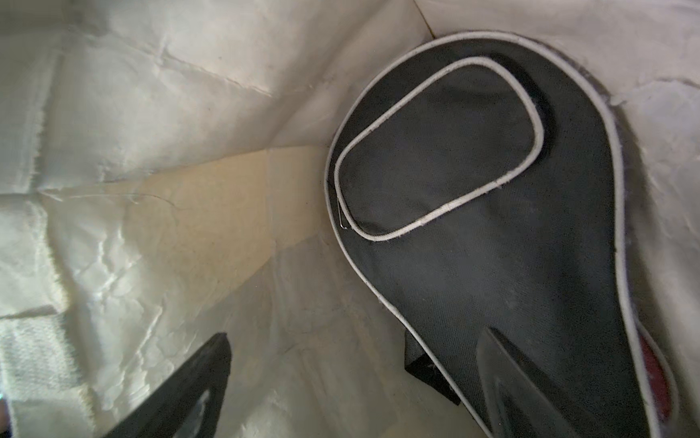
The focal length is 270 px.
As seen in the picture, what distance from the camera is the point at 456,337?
20.4 centimetres

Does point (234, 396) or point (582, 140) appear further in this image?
point (234, 396)

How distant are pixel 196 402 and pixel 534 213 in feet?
0.629

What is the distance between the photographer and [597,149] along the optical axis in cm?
15.4

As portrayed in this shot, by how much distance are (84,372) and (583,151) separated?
11.40 inches

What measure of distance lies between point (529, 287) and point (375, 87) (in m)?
0.176

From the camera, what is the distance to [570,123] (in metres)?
0.159

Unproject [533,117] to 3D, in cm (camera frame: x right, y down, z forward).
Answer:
(11.1, -5.8, 16.3)

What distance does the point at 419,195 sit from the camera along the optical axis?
208mm

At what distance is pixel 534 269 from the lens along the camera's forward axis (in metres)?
0.174

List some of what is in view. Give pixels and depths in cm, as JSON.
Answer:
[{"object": "black paddle-shaped zip cover", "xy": [480, 220], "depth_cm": 18.8}]

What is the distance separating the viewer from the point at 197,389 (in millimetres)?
82

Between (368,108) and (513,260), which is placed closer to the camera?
(513,260)

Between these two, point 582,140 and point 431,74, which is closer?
point 582,140

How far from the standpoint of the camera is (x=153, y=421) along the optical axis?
69 mm

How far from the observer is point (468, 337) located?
19.9 centimetres

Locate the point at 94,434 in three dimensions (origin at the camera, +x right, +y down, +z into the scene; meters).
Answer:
(-0.136, 0.106, 0.147)

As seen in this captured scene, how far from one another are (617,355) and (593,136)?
0.115 metres
